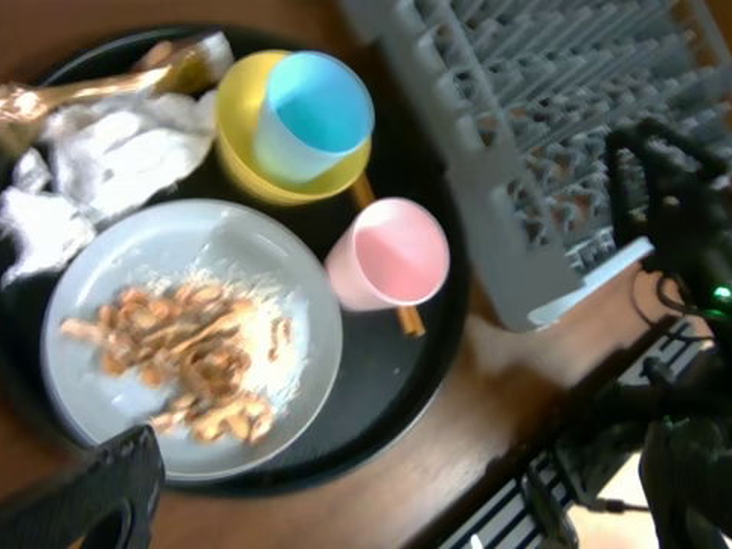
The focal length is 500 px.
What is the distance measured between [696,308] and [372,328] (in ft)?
0.816

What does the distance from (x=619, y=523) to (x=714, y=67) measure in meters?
0.614

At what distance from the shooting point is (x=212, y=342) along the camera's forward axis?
34.2 cm

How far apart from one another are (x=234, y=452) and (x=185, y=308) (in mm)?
102

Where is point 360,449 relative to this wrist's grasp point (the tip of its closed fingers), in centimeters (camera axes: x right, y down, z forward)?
(-1.0, 10.1, 28.9)

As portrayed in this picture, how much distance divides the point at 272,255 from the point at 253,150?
3.15 inches

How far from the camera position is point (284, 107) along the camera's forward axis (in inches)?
14.90

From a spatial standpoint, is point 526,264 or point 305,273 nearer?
point 305,273

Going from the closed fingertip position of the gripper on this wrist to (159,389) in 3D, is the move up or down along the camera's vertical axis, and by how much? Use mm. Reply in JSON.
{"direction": "down", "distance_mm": 40}

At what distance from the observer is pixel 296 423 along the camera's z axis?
35.5 centimetres

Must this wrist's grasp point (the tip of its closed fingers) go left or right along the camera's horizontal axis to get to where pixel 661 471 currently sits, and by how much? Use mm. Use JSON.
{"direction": "right", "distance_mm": 46}

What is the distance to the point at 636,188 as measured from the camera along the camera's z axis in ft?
1.069

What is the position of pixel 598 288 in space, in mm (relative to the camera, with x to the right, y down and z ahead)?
(272, 17, 559)

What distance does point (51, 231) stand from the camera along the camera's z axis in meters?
0.311

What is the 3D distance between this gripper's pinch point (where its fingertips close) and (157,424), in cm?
27.0

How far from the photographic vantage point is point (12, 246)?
1.058 ft

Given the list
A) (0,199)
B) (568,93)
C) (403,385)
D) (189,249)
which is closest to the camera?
(0,199)

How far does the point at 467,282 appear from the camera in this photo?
456mm

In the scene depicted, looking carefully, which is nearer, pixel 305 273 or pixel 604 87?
pixel 305 273

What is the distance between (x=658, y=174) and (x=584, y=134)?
0.265m

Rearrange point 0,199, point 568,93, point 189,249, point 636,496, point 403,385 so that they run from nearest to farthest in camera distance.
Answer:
point 0,199
point 189,249
point 403,385
point 636,496
point 568,93

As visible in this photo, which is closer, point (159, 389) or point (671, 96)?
point (159, 389)

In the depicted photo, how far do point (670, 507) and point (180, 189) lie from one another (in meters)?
0.365

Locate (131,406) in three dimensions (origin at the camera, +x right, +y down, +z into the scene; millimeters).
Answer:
(-146, 83, 321)

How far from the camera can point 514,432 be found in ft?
1.495

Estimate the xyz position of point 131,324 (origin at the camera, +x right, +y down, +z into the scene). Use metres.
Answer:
(-0.150, 0.032, 0.331)

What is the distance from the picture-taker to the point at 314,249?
41.2 cm
